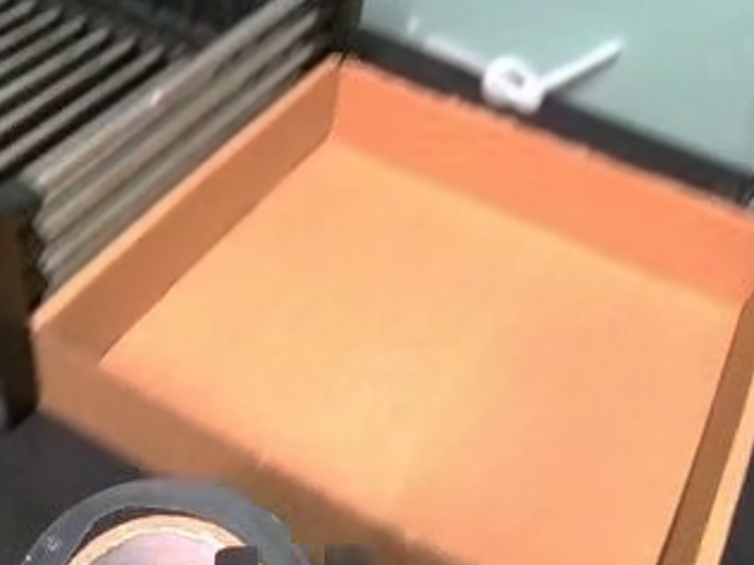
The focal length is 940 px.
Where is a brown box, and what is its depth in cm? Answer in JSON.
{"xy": [473, 346], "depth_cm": 34.4}
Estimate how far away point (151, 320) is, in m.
0.343
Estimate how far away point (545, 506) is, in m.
0.295
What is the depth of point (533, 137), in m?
0.380
